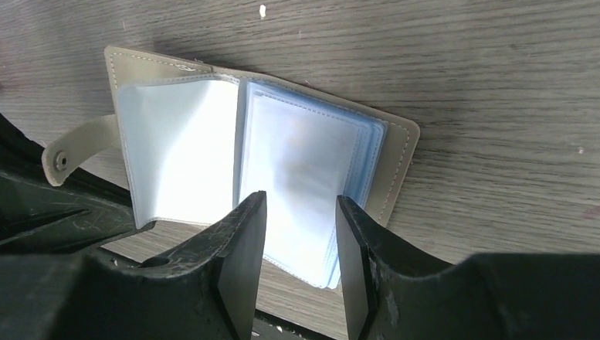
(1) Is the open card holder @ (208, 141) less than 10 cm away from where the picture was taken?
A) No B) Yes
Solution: A
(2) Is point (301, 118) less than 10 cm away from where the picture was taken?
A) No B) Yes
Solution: A
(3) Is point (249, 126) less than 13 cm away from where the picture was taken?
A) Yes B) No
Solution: B
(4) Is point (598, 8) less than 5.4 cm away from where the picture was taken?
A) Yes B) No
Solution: B
